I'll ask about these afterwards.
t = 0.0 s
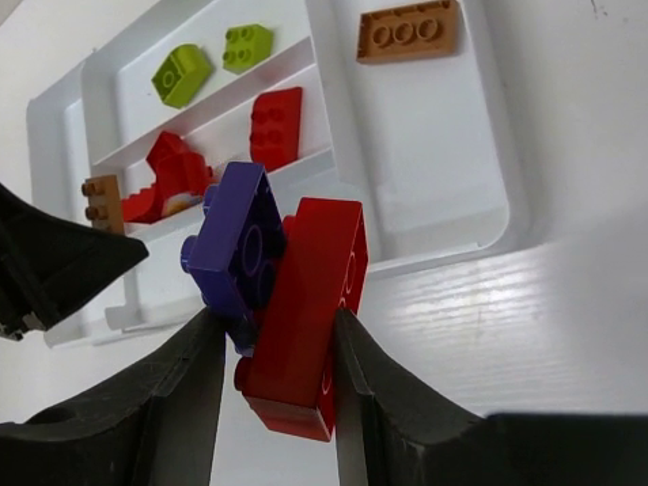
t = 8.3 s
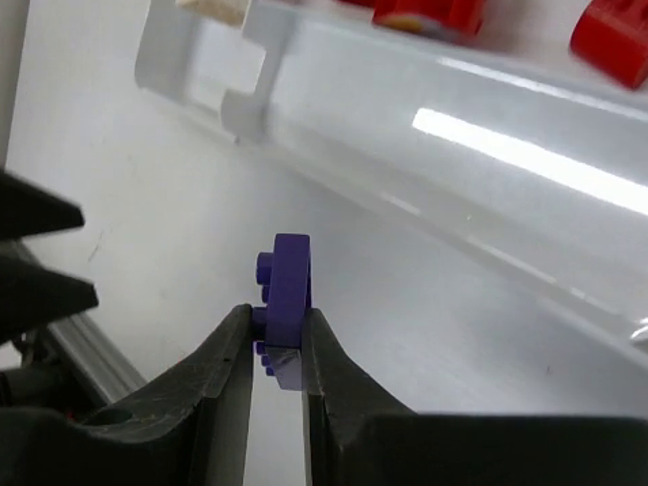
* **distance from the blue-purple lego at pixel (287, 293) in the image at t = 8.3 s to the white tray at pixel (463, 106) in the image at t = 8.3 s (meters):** 0.170
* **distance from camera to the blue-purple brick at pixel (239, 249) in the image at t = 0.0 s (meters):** 0.121
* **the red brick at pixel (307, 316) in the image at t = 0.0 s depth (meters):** 0.138
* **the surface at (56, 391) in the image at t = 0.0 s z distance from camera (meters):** 0.571
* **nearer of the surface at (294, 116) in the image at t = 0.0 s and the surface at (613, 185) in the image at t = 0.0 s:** surface at (613, 185) in the image at t = 0.0 s
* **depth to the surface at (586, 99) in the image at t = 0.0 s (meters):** 0.285
